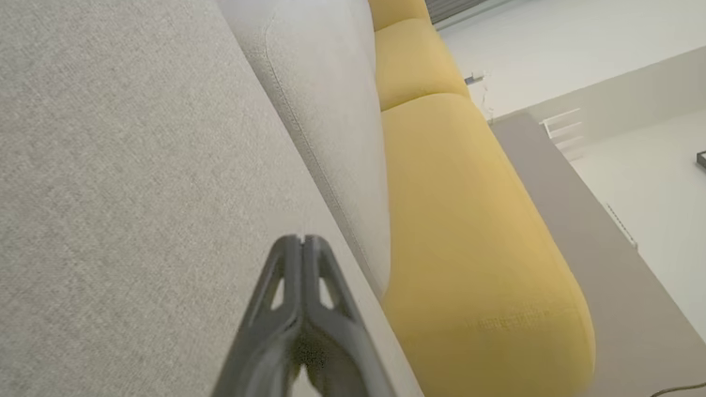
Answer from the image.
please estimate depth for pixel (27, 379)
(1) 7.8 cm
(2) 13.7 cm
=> 2
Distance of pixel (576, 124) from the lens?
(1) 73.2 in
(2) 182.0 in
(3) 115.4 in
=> 1
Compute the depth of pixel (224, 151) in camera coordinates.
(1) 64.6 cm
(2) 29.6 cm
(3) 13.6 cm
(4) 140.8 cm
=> 2
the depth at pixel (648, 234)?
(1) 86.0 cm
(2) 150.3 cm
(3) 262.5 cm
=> 2
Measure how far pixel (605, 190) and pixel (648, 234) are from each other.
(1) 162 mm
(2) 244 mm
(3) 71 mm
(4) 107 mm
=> 2
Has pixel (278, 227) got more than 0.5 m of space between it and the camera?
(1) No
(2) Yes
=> 1
